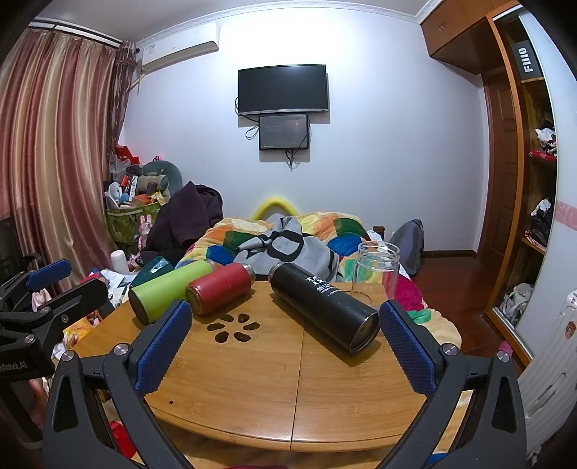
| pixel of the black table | not in this picture |
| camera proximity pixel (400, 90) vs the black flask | black flask |
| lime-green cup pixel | (166, 290) |
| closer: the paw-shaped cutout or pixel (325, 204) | paw-shaped cutout |
